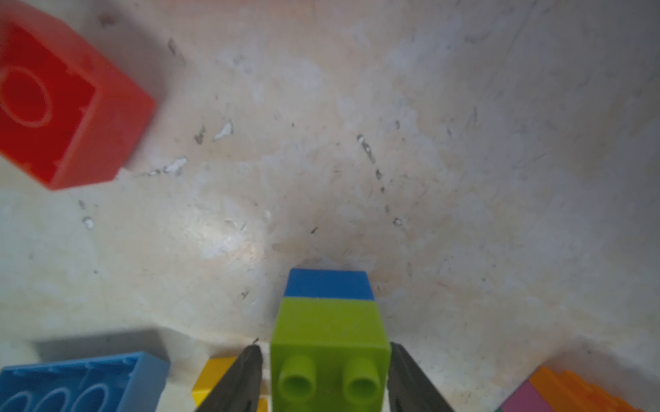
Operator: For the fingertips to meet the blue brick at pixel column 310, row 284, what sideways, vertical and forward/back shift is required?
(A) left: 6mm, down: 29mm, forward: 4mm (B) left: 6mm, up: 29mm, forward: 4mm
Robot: B
